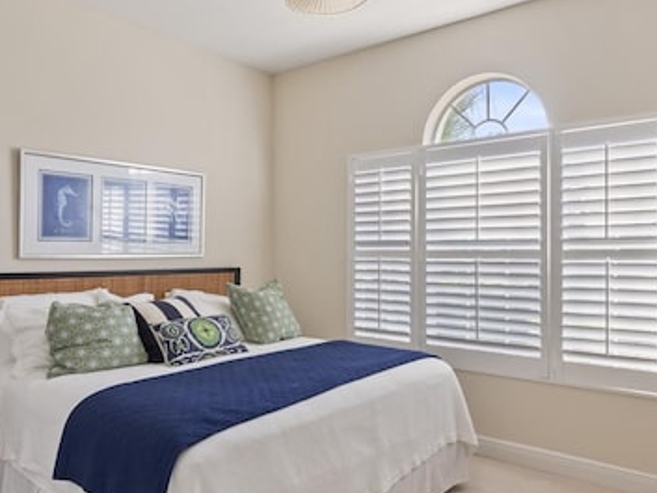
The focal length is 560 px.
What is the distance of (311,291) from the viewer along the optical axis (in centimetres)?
451

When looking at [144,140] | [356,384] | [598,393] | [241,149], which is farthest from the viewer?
[241,149]

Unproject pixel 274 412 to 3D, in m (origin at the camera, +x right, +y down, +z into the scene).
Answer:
(-0.21, 0.64, 2.13)

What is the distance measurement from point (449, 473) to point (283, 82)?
10.9ft

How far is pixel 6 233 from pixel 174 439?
6.57 ft

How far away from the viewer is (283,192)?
4.72 m

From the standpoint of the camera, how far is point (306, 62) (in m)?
4.49

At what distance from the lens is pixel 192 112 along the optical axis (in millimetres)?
4160

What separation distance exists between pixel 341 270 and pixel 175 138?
1560 mm

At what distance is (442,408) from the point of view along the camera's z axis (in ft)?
9.47

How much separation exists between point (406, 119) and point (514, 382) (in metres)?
1.91

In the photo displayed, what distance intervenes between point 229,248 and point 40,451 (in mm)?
2297

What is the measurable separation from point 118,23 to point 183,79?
567 mm

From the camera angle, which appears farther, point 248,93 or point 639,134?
point 248,93

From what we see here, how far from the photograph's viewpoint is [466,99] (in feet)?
12.5

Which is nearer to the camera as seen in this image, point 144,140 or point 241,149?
point 144,140

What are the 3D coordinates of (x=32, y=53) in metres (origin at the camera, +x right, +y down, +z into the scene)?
(-1.70, -1.11, 3.27)

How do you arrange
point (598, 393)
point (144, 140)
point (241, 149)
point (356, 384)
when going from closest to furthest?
point (356, 384) → point (598, 393) → point (144, 140) → point (241, 149)

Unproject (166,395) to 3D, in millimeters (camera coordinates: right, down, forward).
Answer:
(-645, 595, 2222)

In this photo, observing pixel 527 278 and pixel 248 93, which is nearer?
pixel 527 278

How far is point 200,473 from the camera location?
5.73ft

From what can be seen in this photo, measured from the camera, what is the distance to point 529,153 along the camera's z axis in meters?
3.35

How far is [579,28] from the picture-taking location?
3.19 meters
